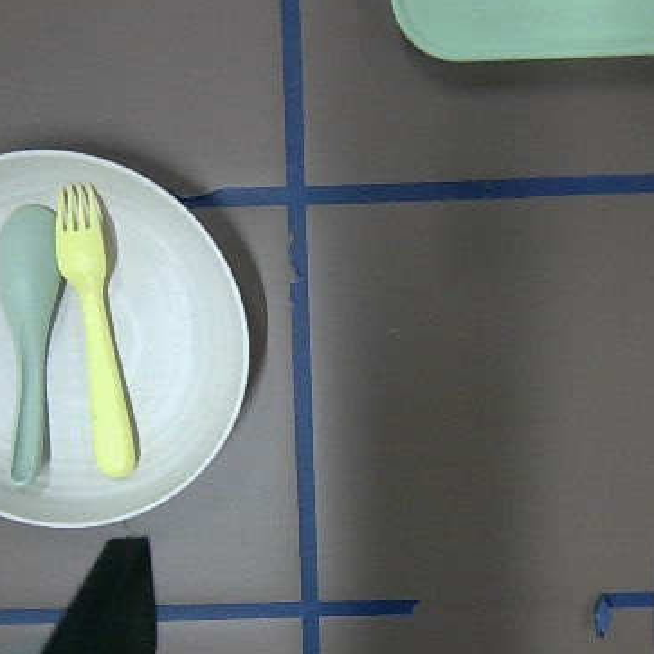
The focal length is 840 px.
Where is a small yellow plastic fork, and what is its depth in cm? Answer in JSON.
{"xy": [81, 256], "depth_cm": 43.8}
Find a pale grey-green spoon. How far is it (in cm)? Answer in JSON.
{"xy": [29, 278], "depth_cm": 44.4}
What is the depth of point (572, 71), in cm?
43.5
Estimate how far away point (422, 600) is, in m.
0.495
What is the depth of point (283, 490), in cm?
48.2
